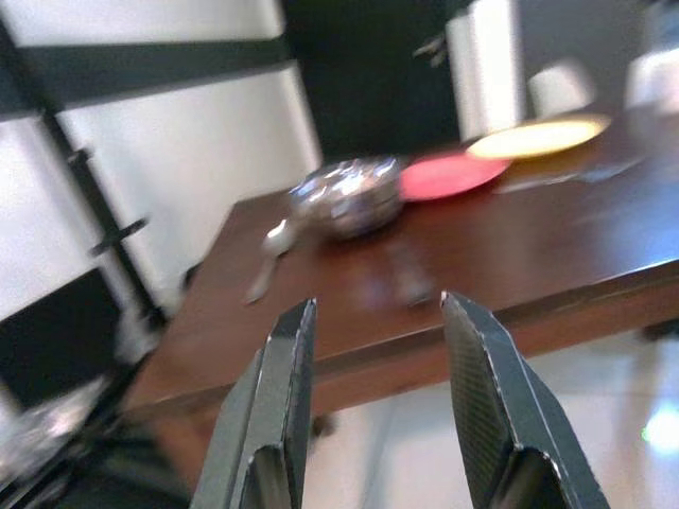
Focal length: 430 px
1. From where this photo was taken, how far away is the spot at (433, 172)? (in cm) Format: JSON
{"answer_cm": 74.2}
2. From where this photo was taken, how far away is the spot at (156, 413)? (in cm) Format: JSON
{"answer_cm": 36.3}
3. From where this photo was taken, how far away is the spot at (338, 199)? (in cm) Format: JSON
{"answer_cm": 53.2}
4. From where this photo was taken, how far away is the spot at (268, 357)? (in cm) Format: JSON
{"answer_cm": 8.1}
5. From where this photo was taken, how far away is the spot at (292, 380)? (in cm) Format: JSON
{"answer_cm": 7.6}
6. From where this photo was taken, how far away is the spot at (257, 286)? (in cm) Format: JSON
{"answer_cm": 51.0}
